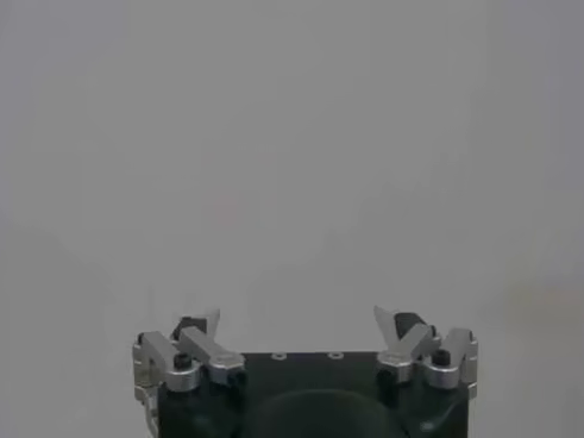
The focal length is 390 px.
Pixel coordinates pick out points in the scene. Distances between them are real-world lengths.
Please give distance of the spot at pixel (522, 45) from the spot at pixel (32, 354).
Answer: 670 millimetres
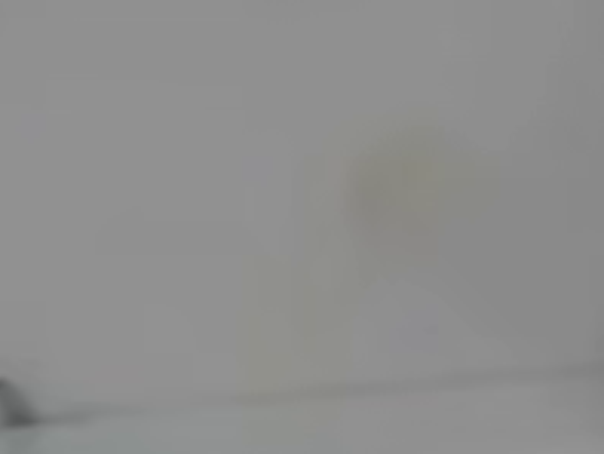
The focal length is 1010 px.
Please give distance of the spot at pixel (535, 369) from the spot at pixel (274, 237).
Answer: 200 millimetres
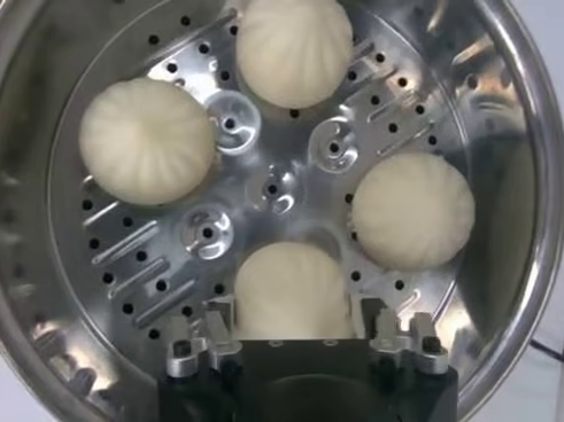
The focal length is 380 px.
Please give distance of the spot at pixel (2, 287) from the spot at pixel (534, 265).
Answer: 257 millimetres
